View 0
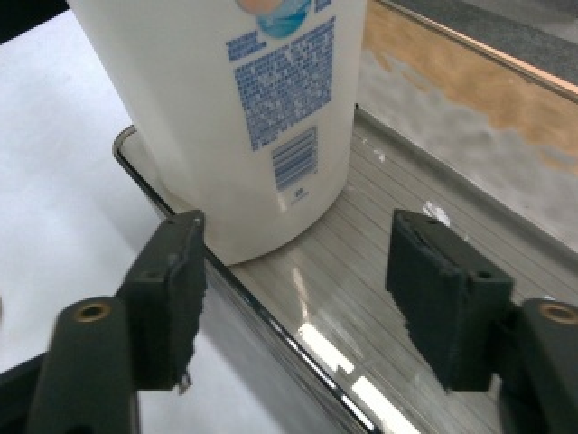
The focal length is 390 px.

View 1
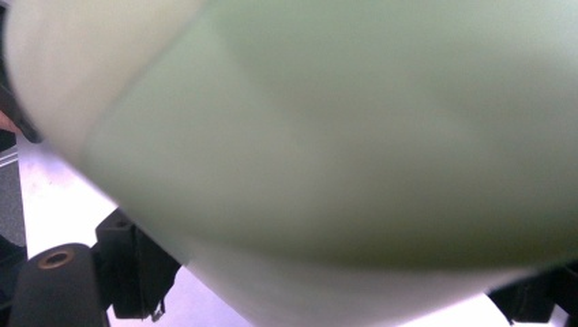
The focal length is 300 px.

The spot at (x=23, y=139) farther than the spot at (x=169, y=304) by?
0.083 m.
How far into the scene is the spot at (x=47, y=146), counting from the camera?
0.275 m.
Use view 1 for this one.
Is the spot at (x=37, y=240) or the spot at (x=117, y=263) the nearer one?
The spot at (x=117, y=263).
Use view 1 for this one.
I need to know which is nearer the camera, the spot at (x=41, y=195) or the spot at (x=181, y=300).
The spot at (x=181, y=300).
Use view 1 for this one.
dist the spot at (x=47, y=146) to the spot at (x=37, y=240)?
0.097 m.
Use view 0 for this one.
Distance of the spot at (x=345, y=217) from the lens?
0.224 m.
